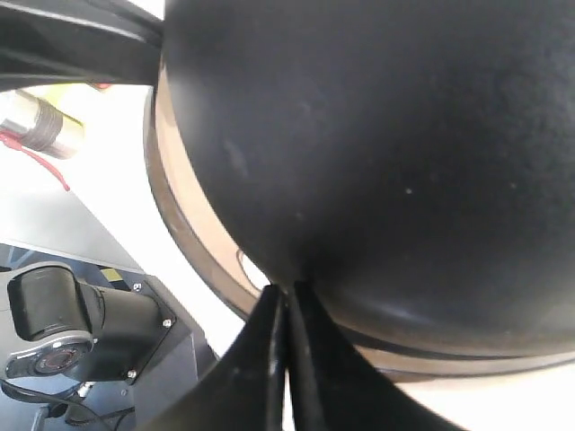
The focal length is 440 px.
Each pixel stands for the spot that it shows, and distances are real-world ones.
Please estimate how far the spot at <367, 373> lies from the spot at <375, 412>. Tell me briefly. -> approx 12 mm
What's the range from the camera to the spot at <331, 373>? Tell me briefly. -> The camera is 75 mm from the spot at <331, 373>.
Depth of the spot at <367, 373> from the viewer? Tell me briefly. -> Maybe 75 mm.
